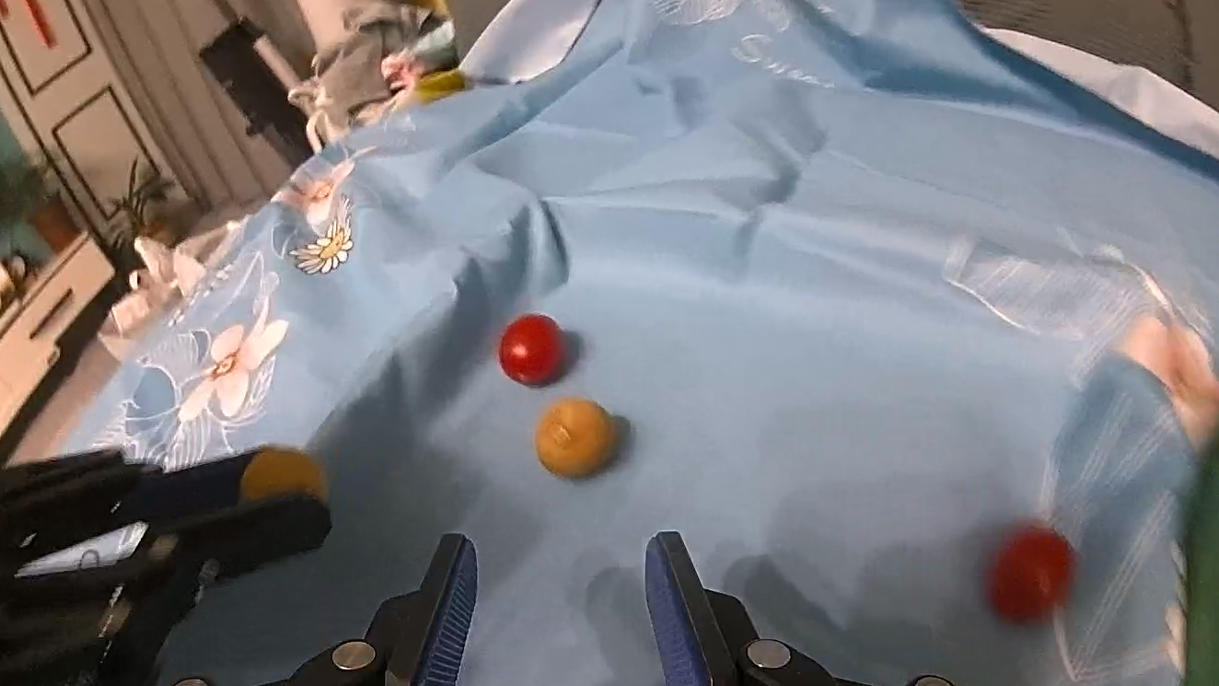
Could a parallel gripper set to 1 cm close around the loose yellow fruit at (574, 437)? Nope.
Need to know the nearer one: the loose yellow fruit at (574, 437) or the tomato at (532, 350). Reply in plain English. The loose yellow fruit at (574, 437) and the tomato at (532, 350) differ in depth, and the closer of them is the loose yellow fruit.
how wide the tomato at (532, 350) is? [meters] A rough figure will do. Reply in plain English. The real-world width of the tomato at (532, 350) is close to 0.03 m.
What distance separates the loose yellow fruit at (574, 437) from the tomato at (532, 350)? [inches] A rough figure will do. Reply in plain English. The distance from the loose yellow fruit at (574, 437) to the tomato at (532, 350) is 2 in.
